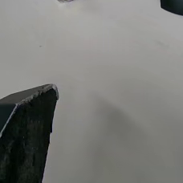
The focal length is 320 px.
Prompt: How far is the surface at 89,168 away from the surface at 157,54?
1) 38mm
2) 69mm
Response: 2

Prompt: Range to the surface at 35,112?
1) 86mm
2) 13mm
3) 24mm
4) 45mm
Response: 1

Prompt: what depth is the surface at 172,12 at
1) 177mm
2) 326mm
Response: 1

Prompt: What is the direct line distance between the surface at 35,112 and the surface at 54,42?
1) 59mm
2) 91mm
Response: 2

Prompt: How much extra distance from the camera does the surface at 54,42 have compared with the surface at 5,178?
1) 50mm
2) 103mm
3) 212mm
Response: 2

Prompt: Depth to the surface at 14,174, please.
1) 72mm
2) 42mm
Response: 1

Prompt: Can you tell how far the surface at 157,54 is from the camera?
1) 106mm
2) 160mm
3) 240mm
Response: 2

